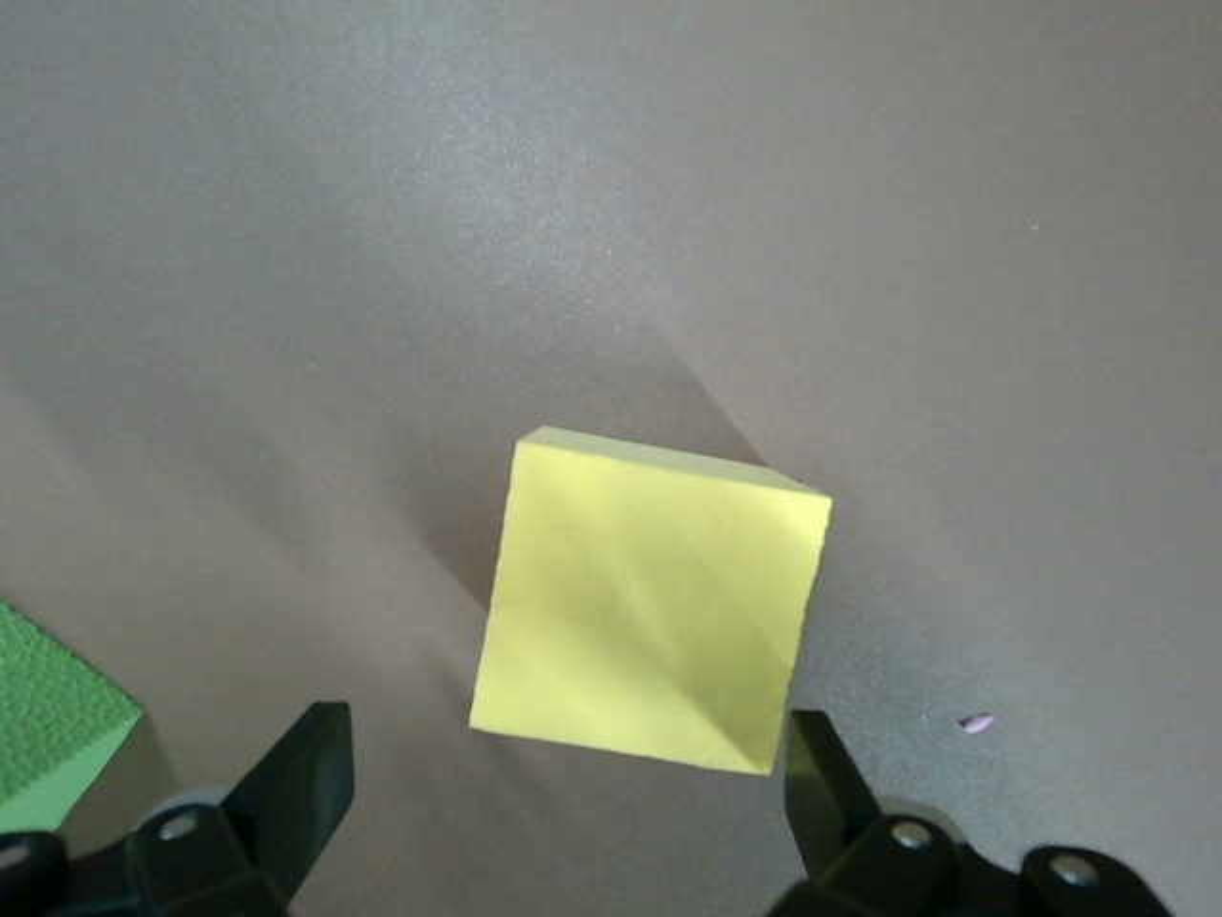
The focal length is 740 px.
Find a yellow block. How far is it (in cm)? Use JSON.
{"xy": [655, 568], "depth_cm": 14.8}
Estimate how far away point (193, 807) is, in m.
0.109
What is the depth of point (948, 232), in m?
0.199
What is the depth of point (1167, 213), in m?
0.198
